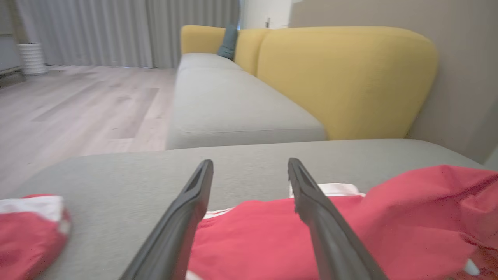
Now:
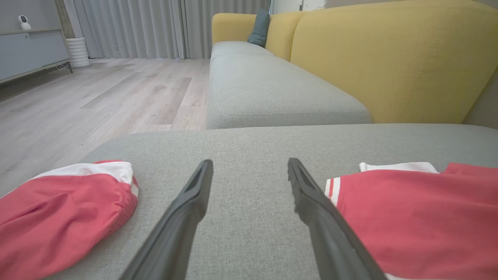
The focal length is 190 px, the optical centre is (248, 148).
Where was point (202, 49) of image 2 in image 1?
[171, 58]
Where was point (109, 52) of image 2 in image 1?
[69, 59]
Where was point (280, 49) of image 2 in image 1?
[248, 64]
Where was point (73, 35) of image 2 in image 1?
[27, 40]
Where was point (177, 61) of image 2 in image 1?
[145, 70]
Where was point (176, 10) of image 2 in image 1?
[144, 19]
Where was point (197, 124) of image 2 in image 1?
[162, 138]
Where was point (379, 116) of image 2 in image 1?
[332, 132]
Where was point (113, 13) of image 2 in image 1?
[74, 19]
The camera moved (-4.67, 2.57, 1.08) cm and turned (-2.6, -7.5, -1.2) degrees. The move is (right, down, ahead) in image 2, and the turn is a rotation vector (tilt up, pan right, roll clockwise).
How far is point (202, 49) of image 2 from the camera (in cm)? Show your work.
Match in image 1: (171, 58)
Lens distortion: small
With the camera's turn undone = (171, 58) rotated by (2.6, 7.5, 1.2) degrees = (199, 50)
Parallax in x = 199 - 202 = -3 px, too small to triangulate
Depth: about 331.2 cm
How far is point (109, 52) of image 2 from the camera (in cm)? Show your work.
Match in image 1: (69, 59)
Lens distortion: too large to triangulate
Depth: about 310.1 cm
